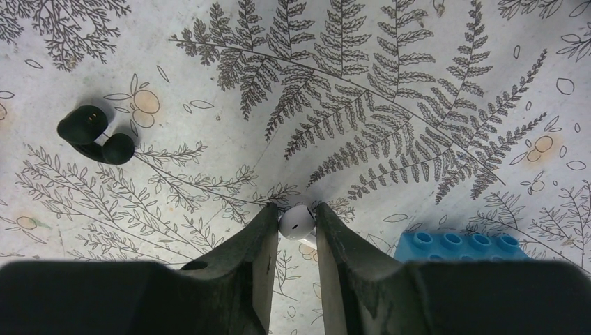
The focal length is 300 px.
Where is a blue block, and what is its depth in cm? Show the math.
Position in the image: (424, 246)
Edges: (397, 247), (518, 245)
Span in the image = √((518 − 397)² + (247 − 245)²) = 121 px
Actual span ≈ 6.1 cm
Distance from the camera = focal length × actual span / span in the image = 300 × 6.1 / 121 = 15.1 cm
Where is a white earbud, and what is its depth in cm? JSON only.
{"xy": [296, 221], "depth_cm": 14.6}
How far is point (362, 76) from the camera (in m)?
0.121
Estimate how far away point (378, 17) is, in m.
0.110
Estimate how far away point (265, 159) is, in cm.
13.7
